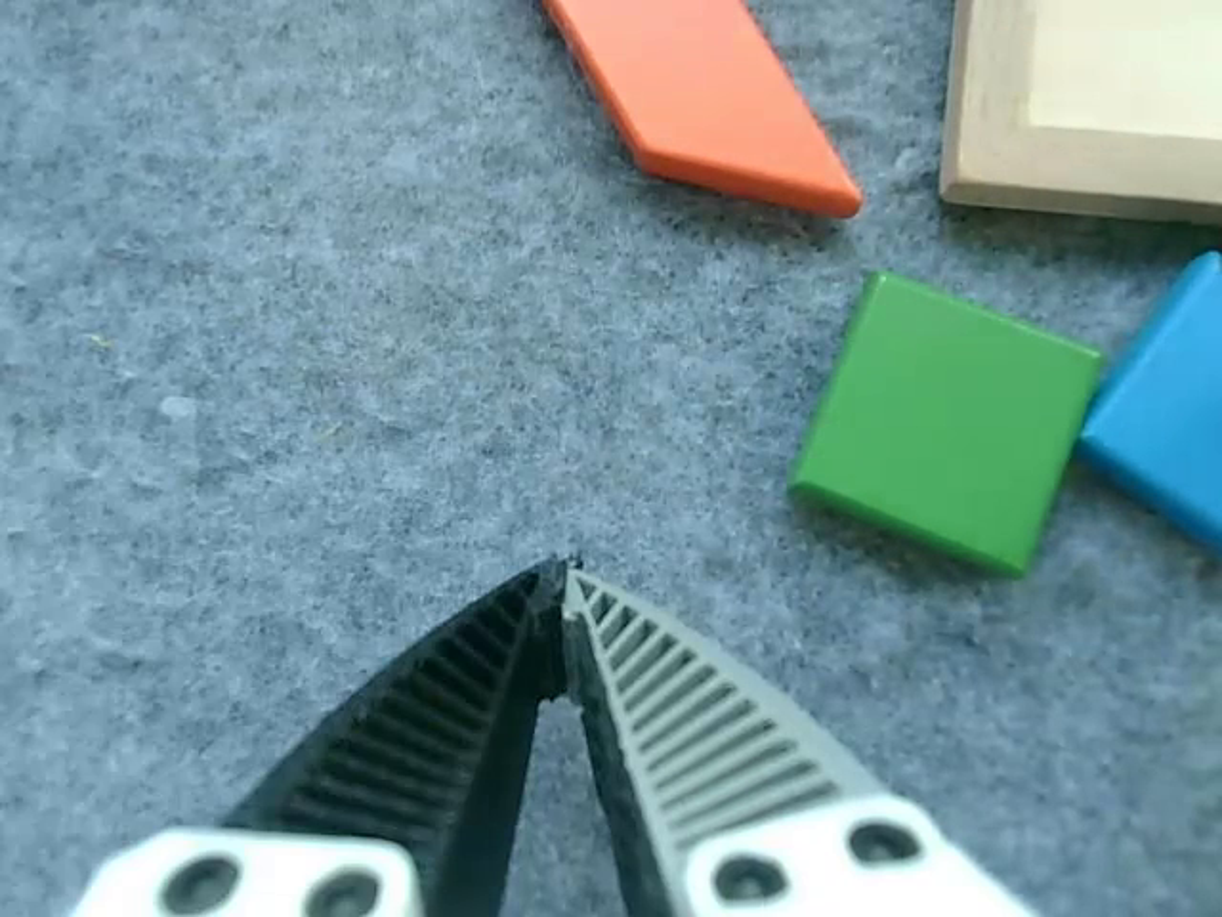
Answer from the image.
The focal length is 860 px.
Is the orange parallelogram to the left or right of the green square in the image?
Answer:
left
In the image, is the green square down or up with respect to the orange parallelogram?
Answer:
down
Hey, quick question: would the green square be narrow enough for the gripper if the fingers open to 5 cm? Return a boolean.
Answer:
true
